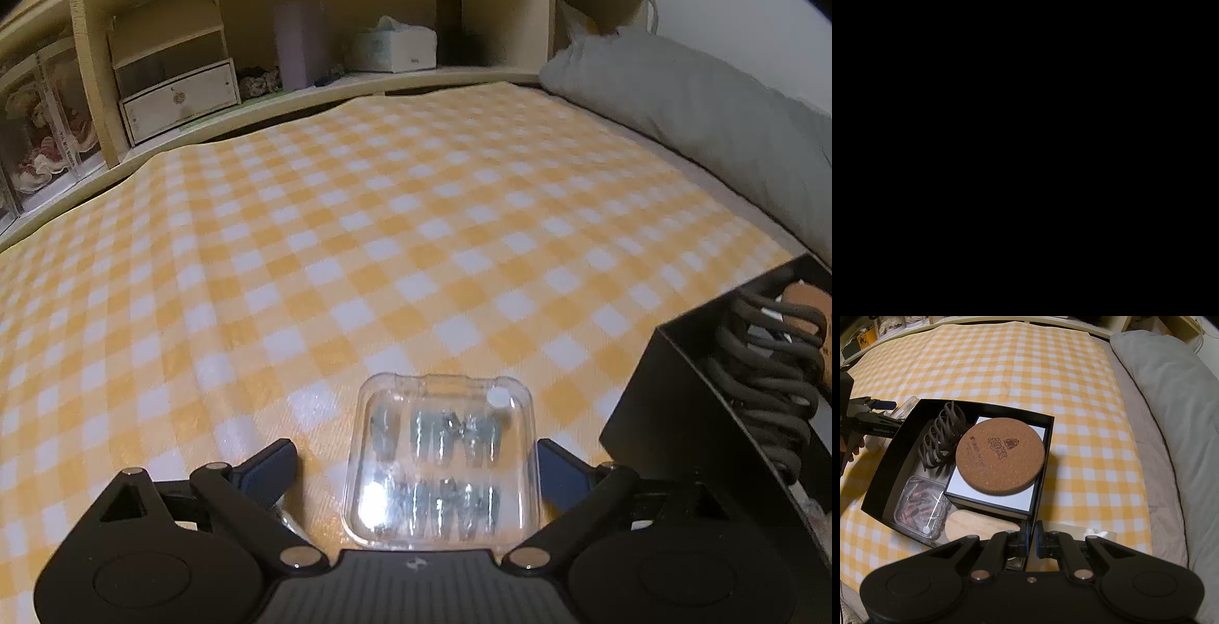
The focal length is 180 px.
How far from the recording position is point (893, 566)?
0.045 meters

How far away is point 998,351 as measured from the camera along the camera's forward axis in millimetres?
334

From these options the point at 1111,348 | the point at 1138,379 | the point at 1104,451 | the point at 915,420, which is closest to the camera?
the point at 915,420

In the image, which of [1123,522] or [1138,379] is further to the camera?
[1138,379]

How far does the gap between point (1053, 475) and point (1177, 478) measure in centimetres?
25.8

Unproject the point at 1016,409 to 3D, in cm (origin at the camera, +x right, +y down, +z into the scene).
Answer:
(-2.1, -8.3, 19.6)

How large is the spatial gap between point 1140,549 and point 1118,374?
0.414m

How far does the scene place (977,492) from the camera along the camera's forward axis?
0.167 meters

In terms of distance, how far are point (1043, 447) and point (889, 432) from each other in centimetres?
22.1

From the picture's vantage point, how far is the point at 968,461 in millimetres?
172

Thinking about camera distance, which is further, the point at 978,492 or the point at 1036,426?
the point at 1036,426

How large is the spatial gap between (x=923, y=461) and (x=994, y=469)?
115 mm

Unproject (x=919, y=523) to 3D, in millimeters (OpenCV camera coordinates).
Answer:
(-147, 56, 188)

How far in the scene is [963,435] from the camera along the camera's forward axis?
0.605ft

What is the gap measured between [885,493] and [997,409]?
18.3 centimetres

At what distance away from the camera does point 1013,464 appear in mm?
175

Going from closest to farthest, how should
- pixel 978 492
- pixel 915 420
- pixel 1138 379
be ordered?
pixel 978 492 < pixel 915 420 < pixel 1138 379

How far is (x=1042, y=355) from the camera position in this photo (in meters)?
0.342

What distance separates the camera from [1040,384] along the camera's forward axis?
0.304 meters

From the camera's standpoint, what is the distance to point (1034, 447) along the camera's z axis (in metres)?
0.187

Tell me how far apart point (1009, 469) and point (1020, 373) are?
0.245 metres

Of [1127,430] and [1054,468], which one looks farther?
[1127,430]

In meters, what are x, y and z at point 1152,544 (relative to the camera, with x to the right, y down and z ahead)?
(0.188, 0.102, 0.217)
